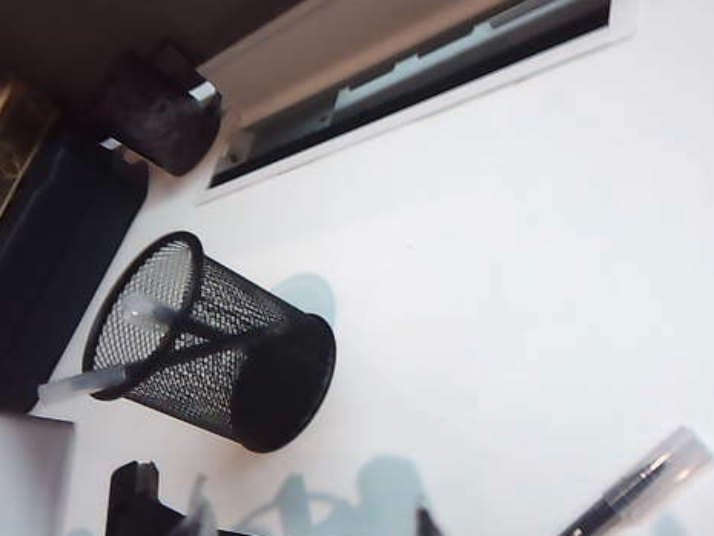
> Is the camera closer to point (599, 49) than to point (700, 519)?
no
> Is the camera closer to point (685, 154) than to point (11, 533)?
no
> Is the camera closer to point (46, 401) than to point (228, 406)?
yes
> Compute the depth of point (476, 499) in camera coordinates.
11.0 inches
> How far apart are point (700, 519) and point (599, 49) in real space, point to point?
9.3 inches
> how far apart point (228, 406) and point (476, 499)
5.5 inches
